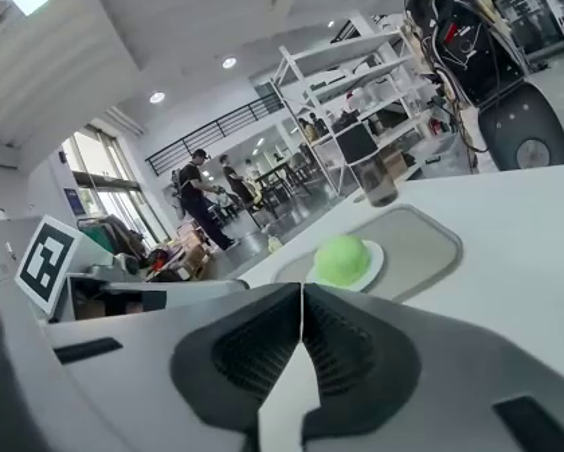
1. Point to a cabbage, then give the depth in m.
(343, 257), 0.32m
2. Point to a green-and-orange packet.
not in view
